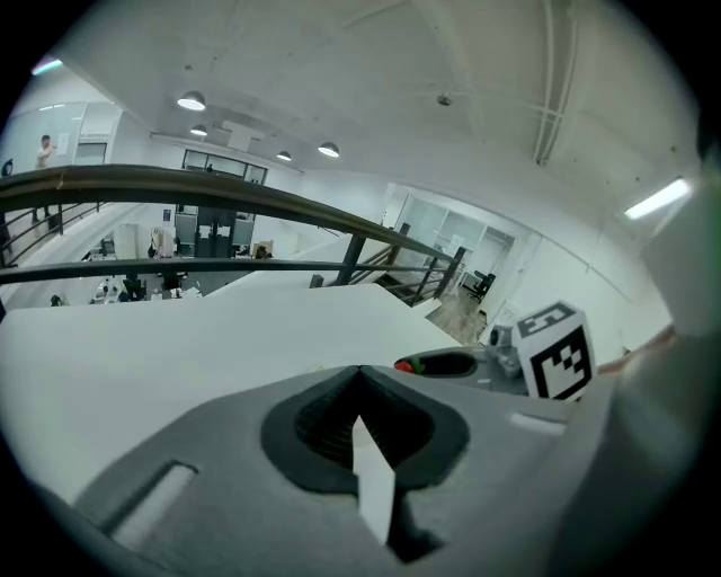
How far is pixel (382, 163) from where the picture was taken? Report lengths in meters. Around 3.801 m.
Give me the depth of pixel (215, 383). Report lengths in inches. Around 7.1 in.
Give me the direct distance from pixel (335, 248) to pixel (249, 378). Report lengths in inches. Around 103.5 in.
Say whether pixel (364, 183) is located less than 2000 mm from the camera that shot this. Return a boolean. False
